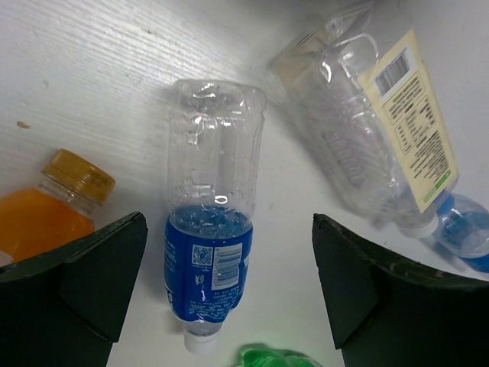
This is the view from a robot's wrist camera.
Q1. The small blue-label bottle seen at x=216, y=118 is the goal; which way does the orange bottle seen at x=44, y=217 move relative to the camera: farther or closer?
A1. farther

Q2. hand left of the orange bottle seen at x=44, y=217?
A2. nope

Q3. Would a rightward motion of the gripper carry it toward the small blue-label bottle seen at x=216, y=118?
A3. nope

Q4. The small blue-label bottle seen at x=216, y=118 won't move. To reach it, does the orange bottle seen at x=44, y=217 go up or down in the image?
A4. up

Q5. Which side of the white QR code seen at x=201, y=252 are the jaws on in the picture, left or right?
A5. right

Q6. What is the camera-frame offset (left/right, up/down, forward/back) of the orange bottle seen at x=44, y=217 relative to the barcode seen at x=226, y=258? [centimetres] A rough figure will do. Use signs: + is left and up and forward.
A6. 10, 3, -4

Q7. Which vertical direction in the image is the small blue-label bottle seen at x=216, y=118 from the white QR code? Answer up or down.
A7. up

